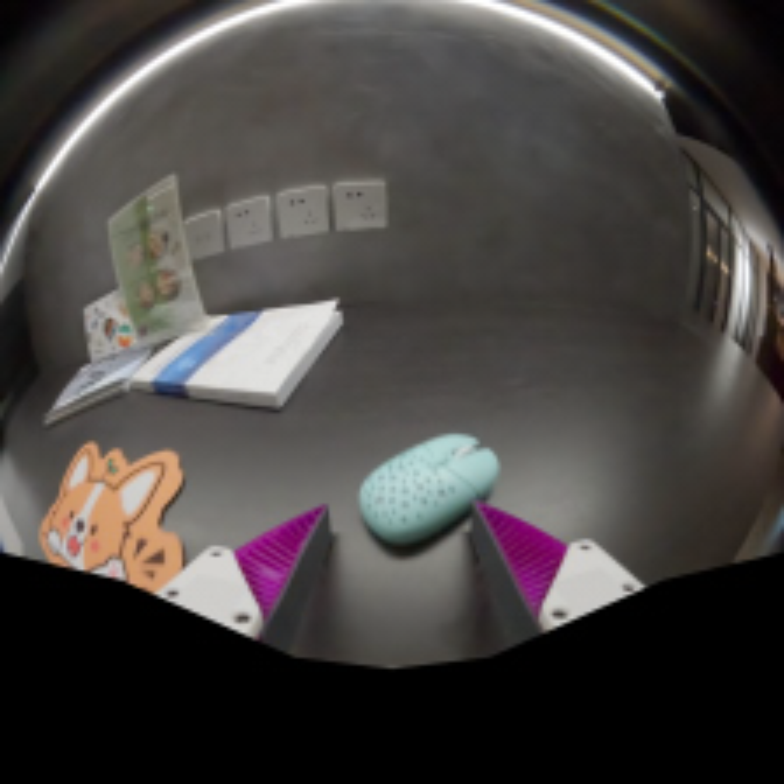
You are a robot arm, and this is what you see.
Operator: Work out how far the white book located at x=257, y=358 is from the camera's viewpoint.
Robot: approx. 13.9 inches
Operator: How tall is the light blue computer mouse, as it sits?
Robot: approx. 1.4 inches
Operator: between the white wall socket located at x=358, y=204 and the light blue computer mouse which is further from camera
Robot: the white wall socket
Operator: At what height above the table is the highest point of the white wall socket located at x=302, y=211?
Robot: approx. 9.0 inches
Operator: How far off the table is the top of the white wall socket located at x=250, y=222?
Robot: approx. 9.1 inches
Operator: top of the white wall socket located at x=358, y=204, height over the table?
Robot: approx. 9.2 inches
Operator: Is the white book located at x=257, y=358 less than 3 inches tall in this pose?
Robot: yes
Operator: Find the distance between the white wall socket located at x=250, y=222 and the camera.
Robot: approx. 17.7 inches
